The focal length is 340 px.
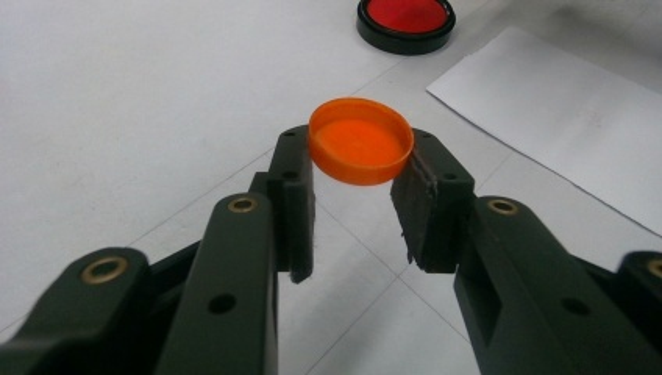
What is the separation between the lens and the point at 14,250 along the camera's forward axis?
0.480ft

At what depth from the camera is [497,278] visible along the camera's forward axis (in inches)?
2.60

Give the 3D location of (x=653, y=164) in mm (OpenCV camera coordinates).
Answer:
(176, -13, 184)

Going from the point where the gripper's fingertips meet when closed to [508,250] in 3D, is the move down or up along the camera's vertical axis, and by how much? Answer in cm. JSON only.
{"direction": "down", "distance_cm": 1.7}

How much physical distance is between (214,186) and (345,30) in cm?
15.2

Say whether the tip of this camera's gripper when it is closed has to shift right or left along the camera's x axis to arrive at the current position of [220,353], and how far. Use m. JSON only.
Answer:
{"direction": "left", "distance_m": 0.020}

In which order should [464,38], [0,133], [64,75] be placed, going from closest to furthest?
[0,133], [64,75], [464,38]

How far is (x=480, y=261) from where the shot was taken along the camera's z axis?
77mm

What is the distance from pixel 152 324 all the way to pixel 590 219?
0.624ft

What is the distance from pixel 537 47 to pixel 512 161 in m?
0.11

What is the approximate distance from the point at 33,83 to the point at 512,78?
0.30 meters

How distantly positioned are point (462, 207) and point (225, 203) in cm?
5.8

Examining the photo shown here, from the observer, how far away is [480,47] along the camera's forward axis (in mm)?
237

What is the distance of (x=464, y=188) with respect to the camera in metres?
0.08

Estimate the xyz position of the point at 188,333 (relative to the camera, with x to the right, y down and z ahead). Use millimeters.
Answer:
(-21, 21, 49)

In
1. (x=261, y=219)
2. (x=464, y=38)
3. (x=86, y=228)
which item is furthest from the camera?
(x=464, y=38)

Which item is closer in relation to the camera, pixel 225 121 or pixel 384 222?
pixel 384 222

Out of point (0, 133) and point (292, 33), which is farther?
point (292, 33)

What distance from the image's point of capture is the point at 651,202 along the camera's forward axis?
170 millimetres

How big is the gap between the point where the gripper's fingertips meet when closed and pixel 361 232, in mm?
56

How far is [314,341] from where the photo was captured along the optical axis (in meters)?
0.13

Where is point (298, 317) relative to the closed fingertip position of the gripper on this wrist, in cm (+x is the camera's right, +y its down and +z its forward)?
(-1.8, 5.7, 2.8)

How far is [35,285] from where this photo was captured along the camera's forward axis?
139 mm

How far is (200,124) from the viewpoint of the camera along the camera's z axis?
190 millimetres

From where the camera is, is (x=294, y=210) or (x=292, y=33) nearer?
(x=294, y=210)

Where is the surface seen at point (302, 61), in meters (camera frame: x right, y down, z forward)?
(-0.019, -0.083, 0.223)

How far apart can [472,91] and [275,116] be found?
0.12 meters
